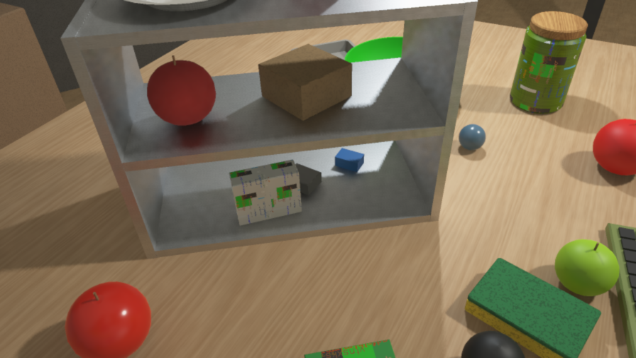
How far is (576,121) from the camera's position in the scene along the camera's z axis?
0.788 metres

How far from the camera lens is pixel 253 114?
1.839ft

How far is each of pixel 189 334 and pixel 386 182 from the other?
1.061 ft

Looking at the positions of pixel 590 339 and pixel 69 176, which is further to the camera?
pixel 69 176

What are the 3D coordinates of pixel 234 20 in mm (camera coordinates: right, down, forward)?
(-74, -140, 426)

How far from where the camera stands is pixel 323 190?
660 mm

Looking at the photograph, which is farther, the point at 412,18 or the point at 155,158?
the point at 155,158

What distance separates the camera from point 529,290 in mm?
506

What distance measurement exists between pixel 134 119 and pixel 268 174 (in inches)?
6.63

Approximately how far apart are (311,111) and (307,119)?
0.036 ft

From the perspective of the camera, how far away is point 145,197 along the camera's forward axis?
1.869ft

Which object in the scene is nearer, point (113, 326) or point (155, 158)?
point (113, 326)

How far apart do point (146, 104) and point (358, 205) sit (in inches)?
11.66

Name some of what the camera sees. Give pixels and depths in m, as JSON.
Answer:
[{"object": "box", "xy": [306, 80], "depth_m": 0.528}, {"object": "block", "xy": [349, 160], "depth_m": 0.683}, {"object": "ball", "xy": [472, 137], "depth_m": 0.711}, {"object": "jar", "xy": [548, 61], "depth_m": 0.746}]

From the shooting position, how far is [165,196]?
26.04 inches

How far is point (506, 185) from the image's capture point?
2.207 feet

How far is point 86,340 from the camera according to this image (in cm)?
44.2

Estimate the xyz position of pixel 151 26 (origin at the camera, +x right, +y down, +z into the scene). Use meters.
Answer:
(-0.146, -0.134, 0.423)
